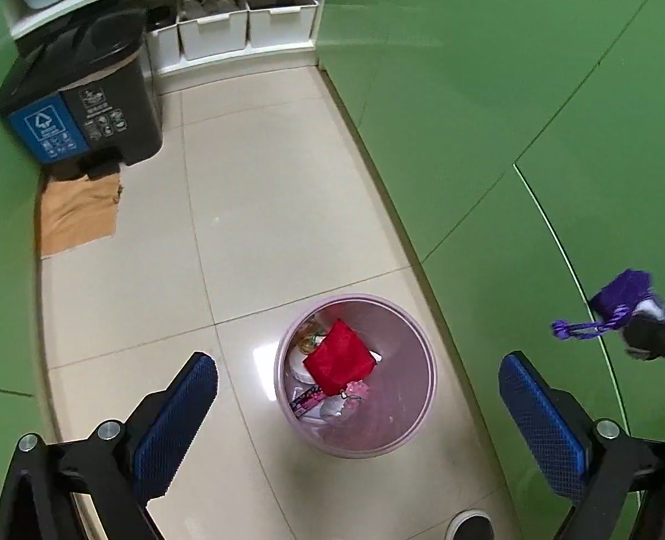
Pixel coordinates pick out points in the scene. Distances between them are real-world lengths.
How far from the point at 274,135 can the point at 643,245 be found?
0.872m

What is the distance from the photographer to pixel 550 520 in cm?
42.6

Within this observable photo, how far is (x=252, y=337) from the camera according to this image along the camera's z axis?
68.5cm

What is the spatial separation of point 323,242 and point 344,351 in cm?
33.6

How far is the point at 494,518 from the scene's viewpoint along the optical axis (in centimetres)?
57.8

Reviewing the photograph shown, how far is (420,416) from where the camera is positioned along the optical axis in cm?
40.9

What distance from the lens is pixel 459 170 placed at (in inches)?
19.79

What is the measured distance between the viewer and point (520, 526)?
525 mm

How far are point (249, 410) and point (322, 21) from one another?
104.8cm

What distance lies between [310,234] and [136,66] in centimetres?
57.6

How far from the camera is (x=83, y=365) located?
60.3cm

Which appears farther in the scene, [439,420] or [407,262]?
[407,262]

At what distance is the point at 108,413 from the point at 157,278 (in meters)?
0.330

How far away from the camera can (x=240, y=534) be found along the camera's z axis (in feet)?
1.730

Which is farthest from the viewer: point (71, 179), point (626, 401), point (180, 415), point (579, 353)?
point (71, 179)

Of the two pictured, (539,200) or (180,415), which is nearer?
(180,415)

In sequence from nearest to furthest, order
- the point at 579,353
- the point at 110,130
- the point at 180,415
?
the point at 180,415, the point at 579,353, the point at 110,130

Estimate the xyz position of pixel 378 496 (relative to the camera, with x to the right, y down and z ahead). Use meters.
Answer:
(0.086, 0.471, 0.590)

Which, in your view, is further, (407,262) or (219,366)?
(407,262)

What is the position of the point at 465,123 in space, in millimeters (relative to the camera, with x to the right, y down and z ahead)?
(197, -221, 451)

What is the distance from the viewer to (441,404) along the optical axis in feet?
2.218

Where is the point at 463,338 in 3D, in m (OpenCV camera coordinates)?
(0.255, 0.137, 0.627)

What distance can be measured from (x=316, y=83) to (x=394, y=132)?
0.477 meters
